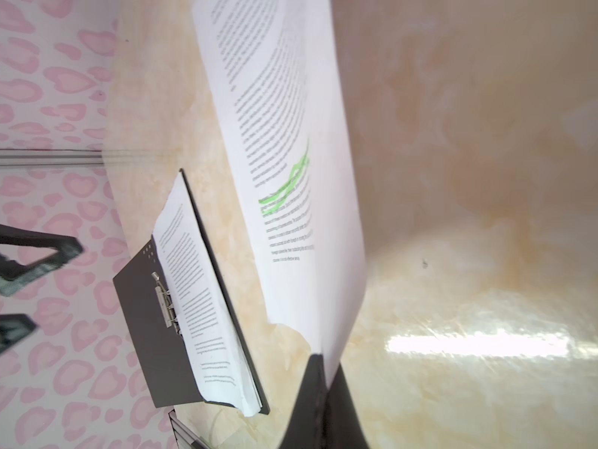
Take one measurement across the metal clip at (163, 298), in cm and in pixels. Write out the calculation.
Physical size ≈ 9.7 cm
Opposite edges: (156, 273), (172, 326)
Size in the image = √((172 - 156)² + (326 - 273)²) = 55 px
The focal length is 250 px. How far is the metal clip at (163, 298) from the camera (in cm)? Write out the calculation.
Distance from the camera = focal length × physical size / size in the image = 250 × 9.7 / 55 = 44.1 cm
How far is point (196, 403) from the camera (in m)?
0.507
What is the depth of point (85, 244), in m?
0.697
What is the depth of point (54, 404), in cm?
59.0
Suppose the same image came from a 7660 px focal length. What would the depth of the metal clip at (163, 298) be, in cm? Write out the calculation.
Distance from the camera = focal length × physical size / size in the image = 7660 × 9.7 / 55 = 1350.9 cm
